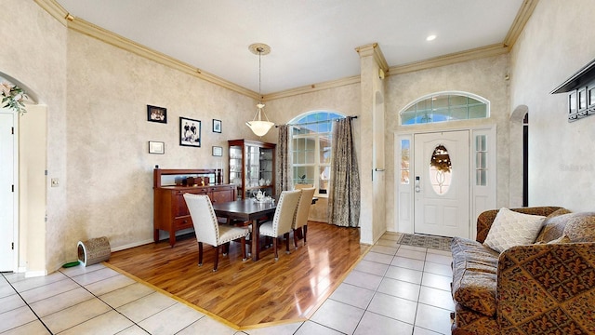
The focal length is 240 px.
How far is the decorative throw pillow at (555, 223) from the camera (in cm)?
192.9
